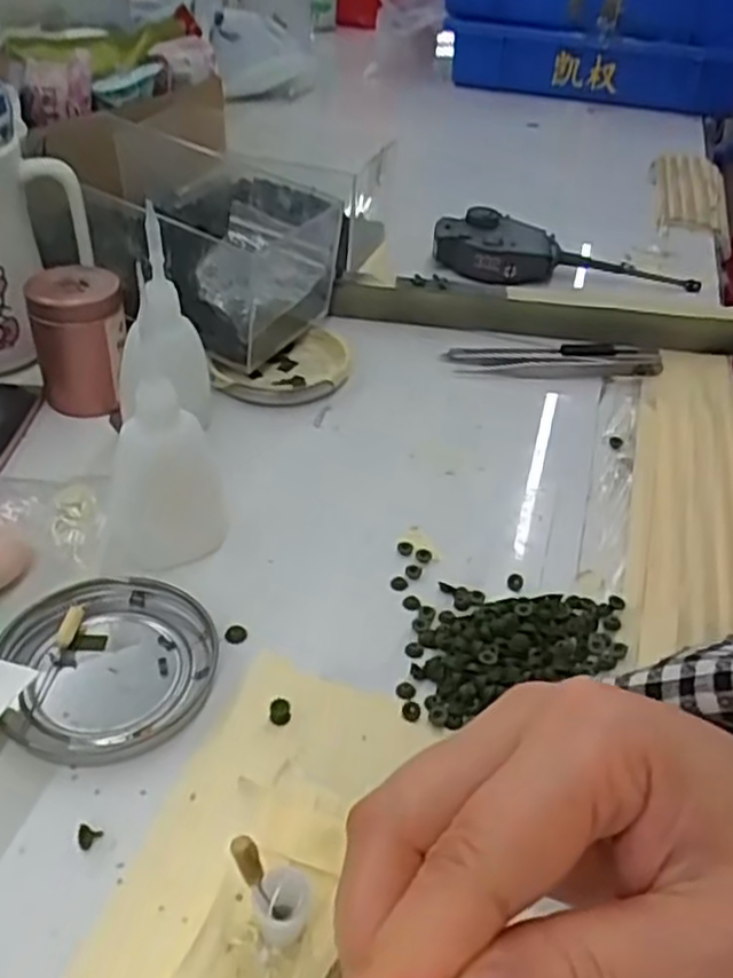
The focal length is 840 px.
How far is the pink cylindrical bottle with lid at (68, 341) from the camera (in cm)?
42.3
